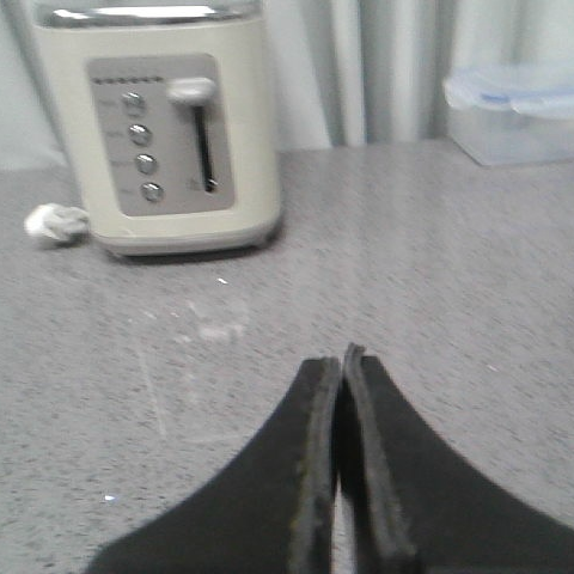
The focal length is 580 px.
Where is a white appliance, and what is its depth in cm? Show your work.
Location: (159, 86)
Opposite edges: (62, 134), (270, 112)
Size in the image = √((270 − 62)² + (134 − 112)²) = 209 px
Actual size ≈ 14.3 cm
Distance = focal length × actual size ÷ size in the image = 580 × 14.3 ÷ 209 = 39.7 cm
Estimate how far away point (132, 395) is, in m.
0.330
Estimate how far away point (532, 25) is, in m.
0.690
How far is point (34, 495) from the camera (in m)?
0.273
